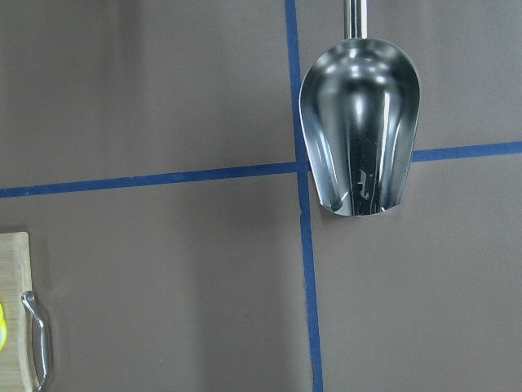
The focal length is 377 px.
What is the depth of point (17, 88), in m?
0.400
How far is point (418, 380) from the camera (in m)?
0.338
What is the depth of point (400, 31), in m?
0.342
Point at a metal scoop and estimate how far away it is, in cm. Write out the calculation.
Location: (359, 130)
Opposite edges: (299, 108), (418, 108)
Size in pixels = 418 − 299 = 119 px
True size ≈ 9.7 cm
Distance from the camera = focal length × true size / size in pixels = 377 × 9.7 / 119 = 30.7 cm
